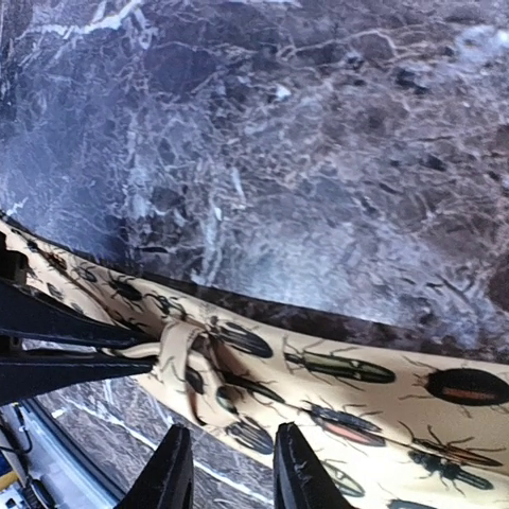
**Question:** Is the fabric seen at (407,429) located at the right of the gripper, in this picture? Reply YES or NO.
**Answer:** YES.

